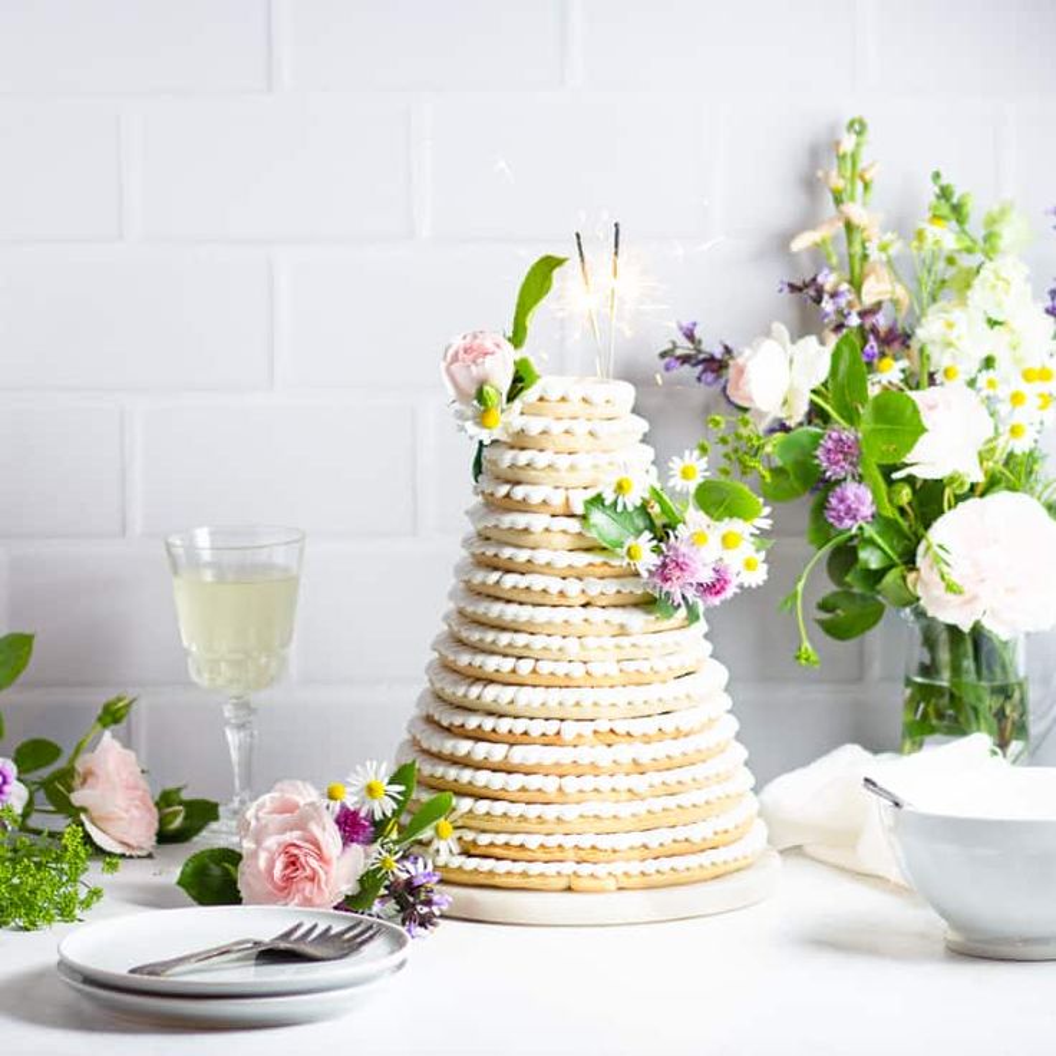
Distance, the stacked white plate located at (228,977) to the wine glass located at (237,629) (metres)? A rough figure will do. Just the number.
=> 0.37
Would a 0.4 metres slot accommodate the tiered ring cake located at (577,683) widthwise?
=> Yes.
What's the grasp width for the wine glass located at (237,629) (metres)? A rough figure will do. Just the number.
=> 0.07
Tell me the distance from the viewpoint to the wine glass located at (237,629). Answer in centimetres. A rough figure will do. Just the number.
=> 180
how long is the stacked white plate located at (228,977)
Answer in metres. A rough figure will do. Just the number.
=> 0.17
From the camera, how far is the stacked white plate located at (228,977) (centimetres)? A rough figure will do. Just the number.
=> 147
